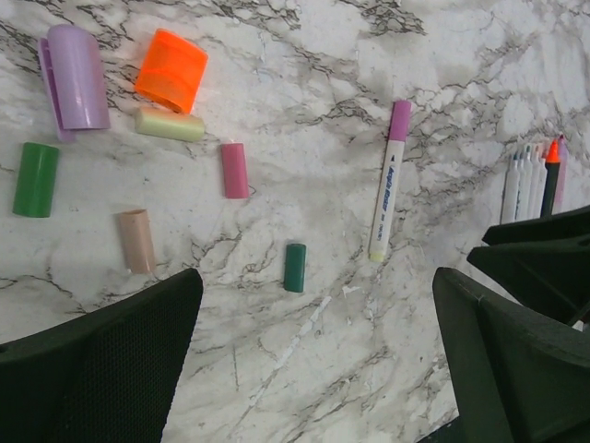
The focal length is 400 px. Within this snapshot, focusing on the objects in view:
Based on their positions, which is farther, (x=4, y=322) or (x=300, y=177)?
(x=300, y=177)

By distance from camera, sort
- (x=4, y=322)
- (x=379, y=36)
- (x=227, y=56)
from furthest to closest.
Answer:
(x=379, y=36) > (x=227, y=56) > (x=4, y=322)

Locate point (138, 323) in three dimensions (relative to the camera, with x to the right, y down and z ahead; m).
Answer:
(-0.039, 0.026, 0.104)

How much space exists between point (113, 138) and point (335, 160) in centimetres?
13.7

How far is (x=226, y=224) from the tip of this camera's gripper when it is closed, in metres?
0.101

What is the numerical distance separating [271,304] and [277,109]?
0.123 meters

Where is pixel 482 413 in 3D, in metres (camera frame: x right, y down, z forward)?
(0.049, 0.050, 0.098)

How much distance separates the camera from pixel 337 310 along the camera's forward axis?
297 millimetres

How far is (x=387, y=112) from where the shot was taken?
29.6cm

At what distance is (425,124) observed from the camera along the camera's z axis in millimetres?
324

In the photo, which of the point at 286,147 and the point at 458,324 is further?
the point at 286,147

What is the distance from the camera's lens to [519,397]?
0.079 meters

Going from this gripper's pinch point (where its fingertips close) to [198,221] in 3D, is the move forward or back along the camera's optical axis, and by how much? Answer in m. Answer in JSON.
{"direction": "forward", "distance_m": 0.078}

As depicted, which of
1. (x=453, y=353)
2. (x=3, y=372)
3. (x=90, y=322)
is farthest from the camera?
(x=453, y=353)

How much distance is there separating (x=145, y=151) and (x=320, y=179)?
11.1 centimetres

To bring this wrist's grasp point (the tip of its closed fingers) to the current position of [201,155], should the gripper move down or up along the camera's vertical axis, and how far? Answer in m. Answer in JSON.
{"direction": "up", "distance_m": 0.056}

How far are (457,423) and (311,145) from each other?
36.5 cm

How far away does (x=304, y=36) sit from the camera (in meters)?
0.248

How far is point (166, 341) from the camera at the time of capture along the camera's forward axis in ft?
0.397

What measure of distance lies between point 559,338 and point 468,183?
325mm

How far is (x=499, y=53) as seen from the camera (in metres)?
0.372

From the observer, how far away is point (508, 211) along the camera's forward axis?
0.414 metres

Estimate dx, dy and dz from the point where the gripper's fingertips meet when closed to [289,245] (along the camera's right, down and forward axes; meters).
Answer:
(-0.012, -0.005, 0.114)

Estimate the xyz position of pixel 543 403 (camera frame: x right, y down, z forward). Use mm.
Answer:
(46, 34, 69)

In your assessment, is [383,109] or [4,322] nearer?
[4,322]

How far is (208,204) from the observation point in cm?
22.9

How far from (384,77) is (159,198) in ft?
0.599
